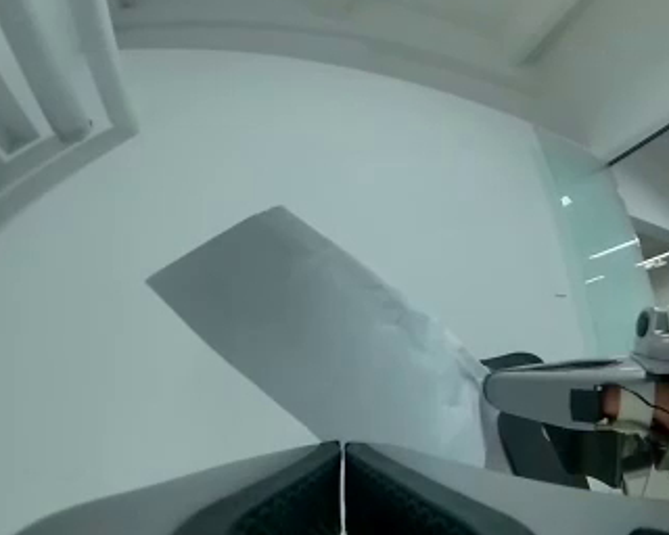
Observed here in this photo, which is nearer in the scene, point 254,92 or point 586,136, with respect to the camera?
point 254,92

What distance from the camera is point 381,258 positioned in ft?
3.69

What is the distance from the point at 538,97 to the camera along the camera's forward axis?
75.08 inches

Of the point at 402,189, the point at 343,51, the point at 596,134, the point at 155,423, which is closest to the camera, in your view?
the point at 155,423

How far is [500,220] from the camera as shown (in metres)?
1.37

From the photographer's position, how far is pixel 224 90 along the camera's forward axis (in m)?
1.21

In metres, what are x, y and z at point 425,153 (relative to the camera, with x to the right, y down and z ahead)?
(0.404, -0.517, 1.366)

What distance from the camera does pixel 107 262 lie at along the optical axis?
877 millimetres

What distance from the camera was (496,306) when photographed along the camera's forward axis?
3.939ft

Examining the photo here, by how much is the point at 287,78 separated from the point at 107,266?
3.504 feet

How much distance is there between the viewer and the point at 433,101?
1.53m

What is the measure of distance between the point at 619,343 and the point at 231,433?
1980 mm

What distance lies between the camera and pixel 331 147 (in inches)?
48.67

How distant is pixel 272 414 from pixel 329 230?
63.5 centimetres

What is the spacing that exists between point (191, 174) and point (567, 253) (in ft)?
5.85

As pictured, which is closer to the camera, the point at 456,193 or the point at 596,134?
the point at 456,193

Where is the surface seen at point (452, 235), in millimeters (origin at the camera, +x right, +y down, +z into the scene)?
(483, -138, 1252)
